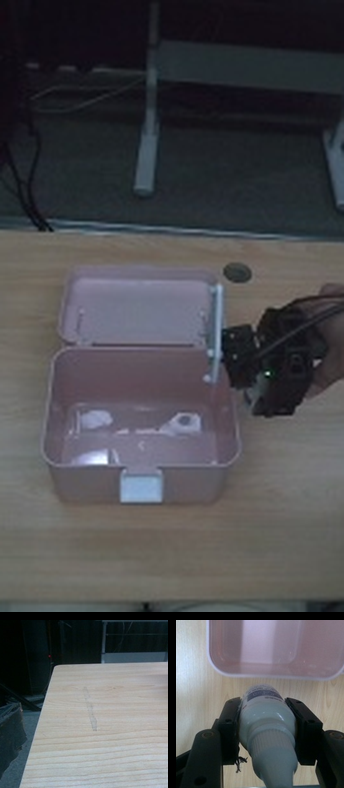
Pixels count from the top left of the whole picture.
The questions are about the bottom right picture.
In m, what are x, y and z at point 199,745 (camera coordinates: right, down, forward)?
(-0.026, 0.018, 0.062)

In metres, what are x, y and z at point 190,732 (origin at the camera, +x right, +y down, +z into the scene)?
(-0.147, 0.060, 0.309)

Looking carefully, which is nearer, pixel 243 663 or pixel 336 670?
pixel 336 670

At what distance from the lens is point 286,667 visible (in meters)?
0.30

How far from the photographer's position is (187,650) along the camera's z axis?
25.6 cm

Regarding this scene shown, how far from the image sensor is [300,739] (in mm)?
81

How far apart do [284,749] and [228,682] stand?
24.4 centimetres

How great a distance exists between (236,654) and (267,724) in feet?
0.75

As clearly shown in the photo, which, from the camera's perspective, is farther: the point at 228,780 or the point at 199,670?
the point at 228,780

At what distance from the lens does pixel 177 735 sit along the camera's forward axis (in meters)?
0.31

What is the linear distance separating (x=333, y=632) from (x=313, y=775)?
13.99 inches

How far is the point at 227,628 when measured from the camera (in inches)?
10.04

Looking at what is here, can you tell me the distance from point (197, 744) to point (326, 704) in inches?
13.03

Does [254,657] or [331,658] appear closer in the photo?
[331,658]

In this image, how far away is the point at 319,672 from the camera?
0.21 m

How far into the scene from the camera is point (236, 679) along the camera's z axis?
28.9 cm

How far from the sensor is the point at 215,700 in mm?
295
